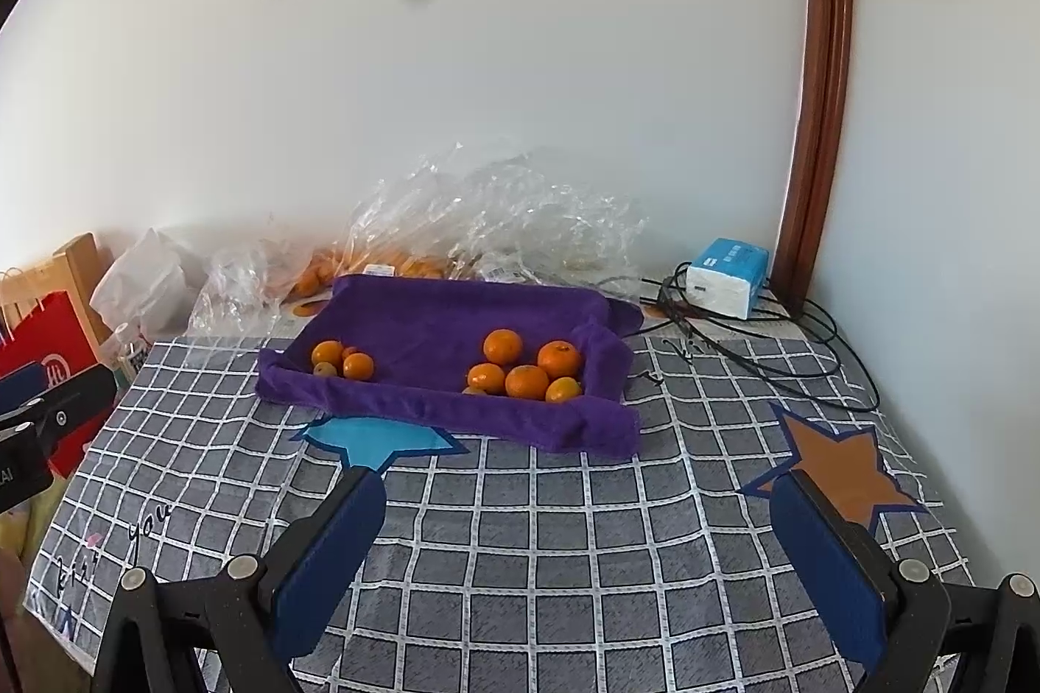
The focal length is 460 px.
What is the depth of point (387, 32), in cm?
50.5
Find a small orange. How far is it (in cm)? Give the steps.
Location: (526, 379)
Edges: (505, 379), (549, 384)
Apparent span = √((549 - 505)² + (384 - 379)²) = 44 px
Real span ≈ 4.1 cm
Distance from the camera = focal length × real span / apparent span = 460 × 4.1 / 44 = 42.9 cm
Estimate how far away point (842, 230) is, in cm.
58.3
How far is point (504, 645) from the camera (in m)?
0.237
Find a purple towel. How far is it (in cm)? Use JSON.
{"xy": [423, 329], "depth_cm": 52.1}
